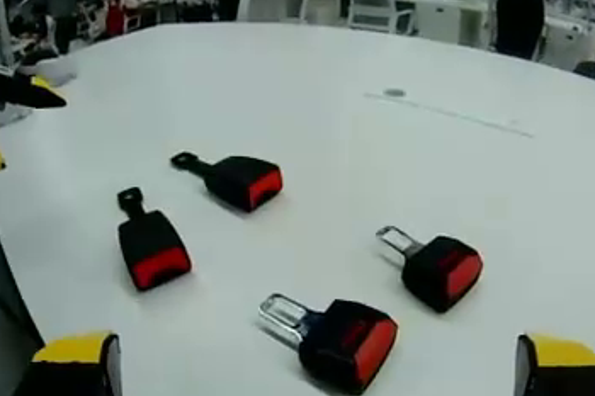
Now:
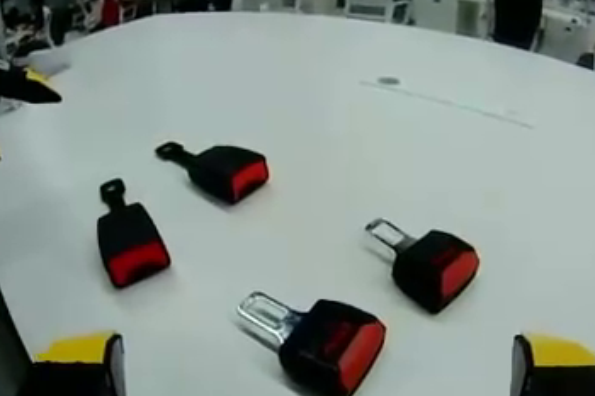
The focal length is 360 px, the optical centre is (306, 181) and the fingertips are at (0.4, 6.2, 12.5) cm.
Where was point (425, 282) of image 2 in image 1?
[433, 285]
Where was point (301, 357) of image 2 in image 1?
[319, 354]
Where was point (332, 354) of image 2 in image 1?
[349, 348]
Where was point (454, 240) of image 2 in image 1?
[459, 245]
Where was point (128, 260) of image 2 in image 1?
[151, 265]
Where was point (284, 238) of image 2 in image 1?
[300, 244]
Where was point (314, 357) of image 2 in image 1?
[332, 352]
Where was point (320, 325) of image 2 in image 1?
[337, 322]
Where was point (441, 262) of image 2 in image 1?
[446, 265]
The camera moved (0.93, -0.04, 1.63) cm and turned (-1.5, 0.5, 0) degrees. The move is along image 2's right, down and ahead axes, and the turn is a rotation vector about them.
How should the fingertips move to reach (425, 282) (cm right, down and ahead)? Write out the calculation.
Match in image 1: (433, 285)
Lens distortion: too large to triangulate
Estimated depth ≈ 21.8 cm
Right of the camera ≈ 7.8 cm
Down from the camera ≈ 6.6 cm
Offset = (right, down, depth) − fingertips = (7.8, 6.6, 21.8) − (0.4, 6.2, 12.5) = (7.4, 0.4, 9.3) cm
Between the fingers? no
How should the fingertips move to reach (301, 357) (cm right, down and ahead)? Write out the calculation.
Match in image 1: (319, 354)
Lens distortion: too large to triangulate
Estimated depth ≈ 17.6 cm
Right of the camera ≈ -0.2 cm
Down from the camera ≈ 9.4 cm
Offset = (right, down, depth) − fingertips = (-0.2, 9.4, 17.6) − (0.4, 6.2, 12.5) = (-0.6, 3.2, 5.1) cm
Between the fingers? no
